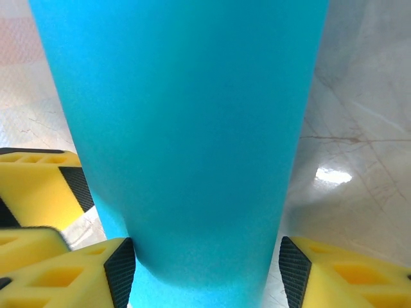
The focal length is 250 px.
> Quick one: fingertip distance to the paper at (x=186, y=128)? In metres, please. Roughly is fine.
0.05 metres
